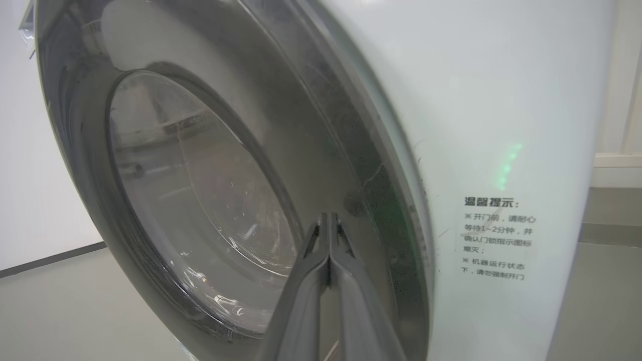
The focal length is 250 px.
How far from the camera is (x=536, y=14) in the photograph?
0.085 metres

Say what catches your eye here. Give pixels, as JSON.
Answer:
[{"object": "text sticker", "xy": [496, 238]}]
